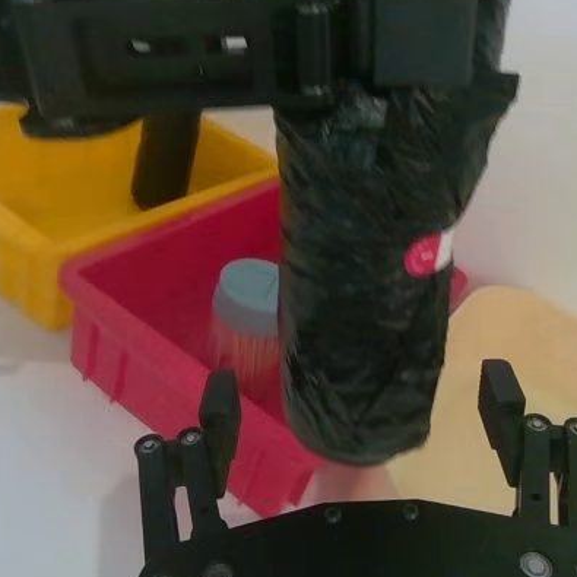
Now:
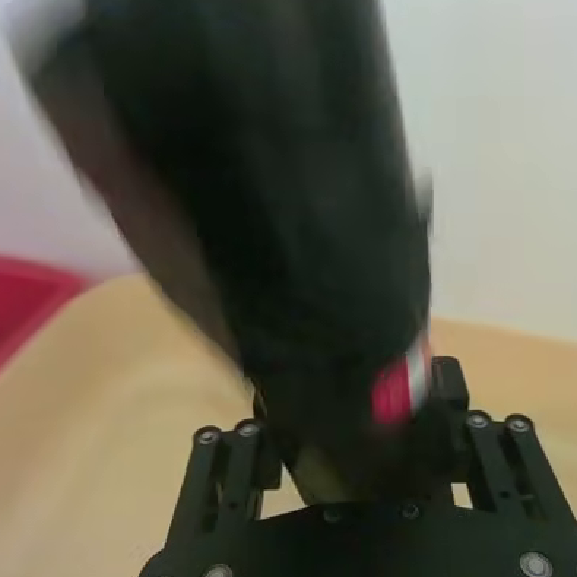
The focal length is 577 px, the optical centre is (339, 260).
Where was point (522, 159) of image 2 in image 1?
out of view
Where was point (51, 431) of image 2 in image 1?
hidden
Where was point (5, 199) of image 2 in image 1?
hidden
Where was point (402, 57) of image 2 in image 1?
out of view
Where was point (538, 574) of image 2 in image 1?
on the gripper
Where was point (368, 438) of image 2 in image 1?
moved
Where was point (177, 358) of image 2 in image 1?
hidden
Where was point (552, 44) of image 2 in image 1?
out of view
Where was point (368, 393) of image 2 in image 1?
on the gripper
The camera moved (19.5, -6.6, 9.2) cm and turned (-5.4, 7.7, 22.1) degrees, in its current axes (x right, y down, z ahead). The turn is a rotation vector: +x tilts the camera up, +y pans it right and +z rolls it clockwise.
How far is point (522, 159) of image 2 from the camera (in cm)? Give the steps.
Match in image 1: out of view, so can't triangulate
Depth ~ 27.7 cm
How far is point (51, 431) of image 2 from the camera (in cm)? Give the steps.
Match in image 1: hidden, so can't triangulate
Depth ~ 32.6 cm
